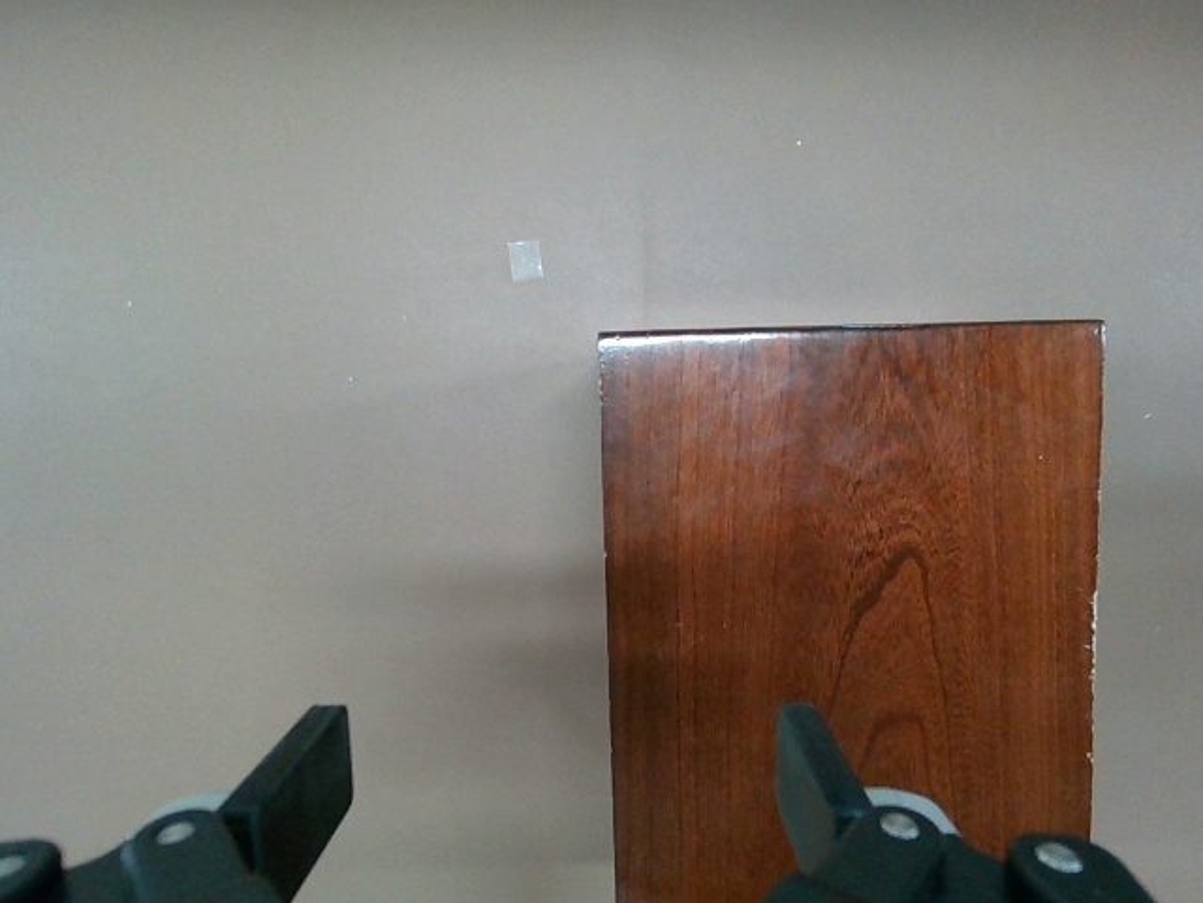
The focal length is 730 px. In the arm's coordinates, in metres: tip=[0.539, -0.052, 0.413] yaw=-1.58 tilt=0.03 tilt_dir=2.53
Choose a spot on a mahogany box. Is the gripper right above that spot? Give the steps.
Mahogany box: pixel (848, 604)
Going straight down, the gripper lands at: (603, 479)
Gap right in the picture ≈ 0.130 m
Gap up in the picture ≈ -0.039 m
Picture right, in the arm's axes = (cos(yaw), sin(yaw)) = (cos(-1.58), sin(-1.58)) = (-0.009, -1.000)
Picture up, in the arm's axes = (-sin(yaw), cos(yaw)) = (1.000, -0.009)
Move = gap right × picture right + gap up × picture up = 0.130 × (-0.009, -1.000) + (-0.039) × (1.000, -0.009) = (-0.040, -0.130) m
Target = tip + move = (0.539, -0.052) + (-0.040, -0.130) = (0.499, -0.182) m
Length of the move = √((-0.040)² + (-0.130)²) = 0.136 m
Lined up (within 0.02 m)? 0.136 ≥ 0.02, so no
